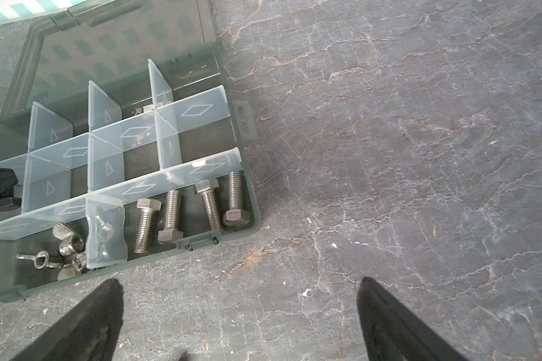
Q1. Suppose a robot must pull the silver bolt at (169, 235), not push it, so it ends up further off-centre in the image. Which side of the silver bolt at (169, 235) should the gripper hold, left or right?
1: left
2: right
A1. 1

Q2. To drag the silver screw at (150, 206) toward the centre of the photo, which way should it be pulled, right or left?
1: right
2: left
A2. 1

